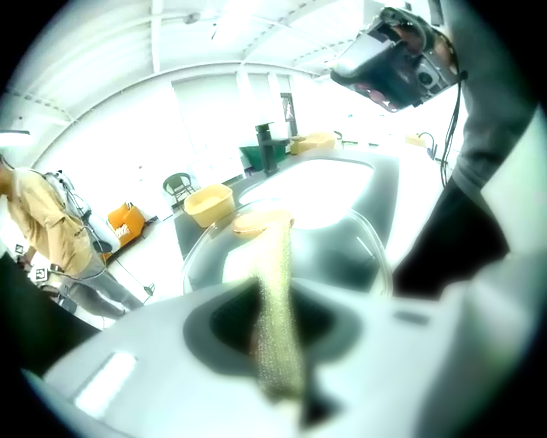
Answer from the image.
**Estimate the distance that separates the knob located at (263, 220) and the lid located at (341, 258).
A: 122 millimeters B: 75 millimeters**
A

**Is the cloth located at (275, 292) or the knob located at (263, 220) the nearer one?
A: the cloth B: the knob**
A

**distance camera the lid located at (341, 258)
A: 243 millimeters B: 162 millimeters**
B

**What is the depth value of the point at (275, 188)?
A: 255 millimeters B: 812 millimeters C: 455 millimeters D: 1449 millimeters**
C

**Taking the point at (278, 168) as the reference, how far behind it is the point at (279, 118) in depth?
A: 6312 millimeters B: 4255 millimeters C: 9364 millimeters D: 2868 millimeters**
D

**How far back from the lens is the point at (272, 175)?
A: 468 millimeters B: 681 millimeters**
A

